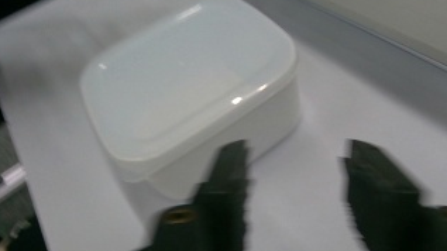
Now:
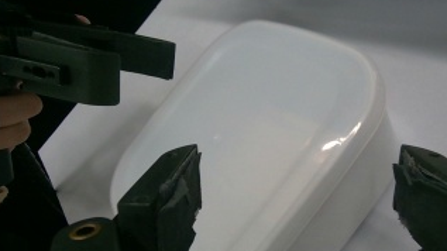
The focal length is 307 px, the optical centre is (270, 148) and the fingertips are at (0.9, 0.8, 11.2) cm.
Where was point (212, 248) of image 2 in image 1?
[149, 130]
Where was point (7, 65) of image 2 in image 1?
out of view
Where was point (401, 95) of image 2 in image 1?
[313, 85]
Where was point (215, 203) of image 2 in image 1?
[160, 105]
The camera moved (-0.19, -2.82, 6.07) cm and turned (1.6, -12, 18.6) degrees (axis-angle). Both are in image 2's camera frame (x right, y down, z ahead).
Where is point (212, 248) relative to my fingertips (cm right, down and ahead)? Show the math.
Match in image 1: (149, 130)
Lens distortion: small
With the camera's turn undone = (149, 130) rotated by (-1.6, 12, -18.6) degrees = (219, 167)
Shift in y = 167 − 248 = -81 px
Pixels from centre = 167 − 148 = 19 px
Depth = (focal length × move down − pixels from centre × move ahead) / shift = (307 × (-2.82) − 19 × 6.07) / (-81) = (-865.74 − 115.33) / (-81) = -981.07 / (-81) = 12.1 cm
Right of the camera = (x − centre x) × depth / focal length = (212 − 270) × 12.1 / 307 = -2.3 cm
Down from the camera = (y − centre y) × depth / focal length = (248 − 148) × 12.1 / 307 = 3.9 cm
From the fingertips = (right, down, depth) − fingertips = (-2.3, 3.9, 12.1) − (0.9, 0.8, 11.2) = (-3.2, 3.1, 0.9) cm
Between the fingers? no
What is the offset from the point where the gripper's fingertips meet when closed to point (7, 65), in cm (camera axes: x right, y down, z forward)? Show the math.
Match in image 1: out of view, so can't triangulate
Depth ≈ 13.6 cm
Right of the camera ≈ -11.8 cm
Down from the camera ≈ -3.7 cm
From the fingertips = (right, down, depth) − fingertips = (-11.8, -3.7, 13.6) − (0.9, 0.8, 11.2) = (-12.7, -4.5, 2.4) cm
Between the fingers? no
